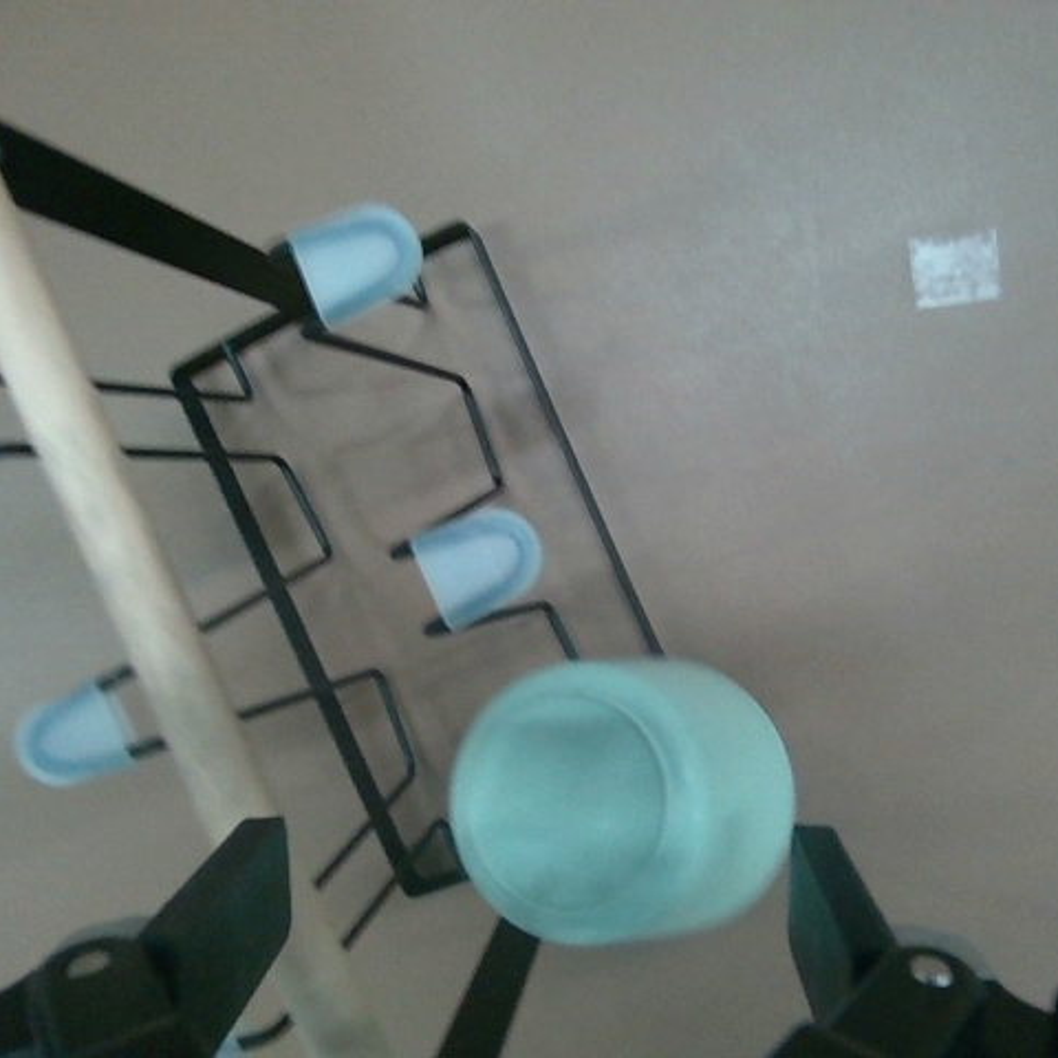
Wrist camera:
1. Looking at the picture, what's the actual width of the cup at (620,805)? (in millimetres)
About 64 millimetres, judging by the image.
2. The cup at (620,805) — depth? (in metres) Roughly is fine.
0.20 metres from the camera.
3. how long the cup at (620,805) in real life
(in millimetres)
My estimate is 96 millimetres.
